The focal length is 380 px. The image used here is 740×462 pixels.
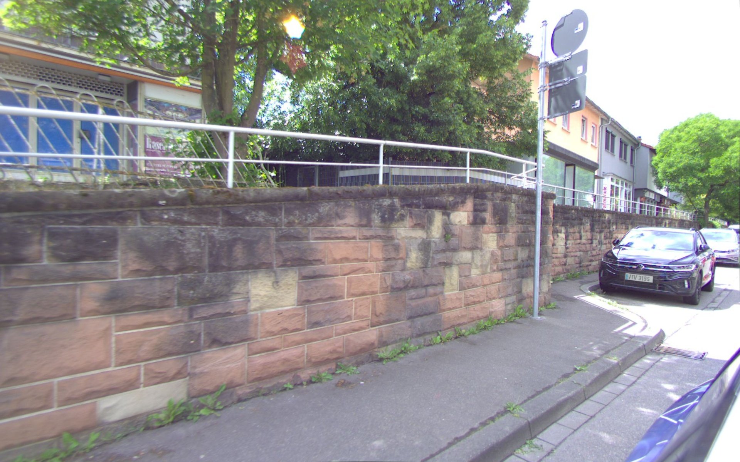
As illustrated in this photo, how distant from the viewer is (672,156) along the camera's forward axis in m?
24.8

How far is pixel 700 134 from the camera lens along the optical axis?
24.5 m

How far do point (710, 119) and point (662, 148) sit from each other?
9.49 ft

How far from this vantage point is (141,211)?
2.36 m

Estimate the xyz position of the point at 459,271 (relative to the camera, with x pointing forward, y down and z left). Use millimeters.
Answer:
(4575, 516, -1124)

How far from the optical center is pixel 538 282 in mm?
5640

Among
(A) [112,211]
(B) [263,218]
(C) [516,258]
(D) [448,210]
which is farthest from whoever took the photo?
(C) [516,258]

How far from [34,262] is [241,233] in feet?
3.75

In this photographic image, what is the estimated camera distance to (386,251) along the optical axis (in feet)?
12.3

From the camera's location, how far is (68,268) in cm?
212

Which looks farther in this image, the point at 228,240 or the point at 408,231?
the point at 408,231

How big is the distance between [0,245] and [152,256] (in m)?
0.69

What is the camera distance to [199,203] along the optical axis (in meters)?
2.60

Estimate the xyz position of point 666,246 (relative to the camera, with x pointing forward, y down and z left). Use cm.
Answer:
(861, 43, -679)

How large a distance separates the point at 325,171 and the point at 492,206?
11.1m

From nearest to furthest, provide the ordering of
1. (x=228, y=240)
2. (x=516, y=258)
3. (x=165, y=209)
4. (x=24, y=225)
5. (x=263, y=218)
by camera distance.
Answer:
(x=24, y=225)
(x=165, y=209)
(x=228, y=240)
(x=263, y=218)
(x=516, y=258)

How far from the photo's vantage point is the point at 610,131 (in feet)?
80.5

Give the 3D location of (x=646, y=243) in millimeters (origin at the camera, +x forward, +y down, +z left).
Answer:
(8895, 371, -6536)

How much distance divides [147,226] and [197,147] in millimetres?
3050

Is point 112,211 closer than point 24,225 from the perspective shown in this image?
No

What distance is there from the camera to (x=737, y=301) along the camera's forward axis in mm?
8059

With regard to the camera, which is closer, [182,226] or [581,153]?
[182,226]

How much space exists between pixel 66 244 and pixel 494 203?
4.50 meters
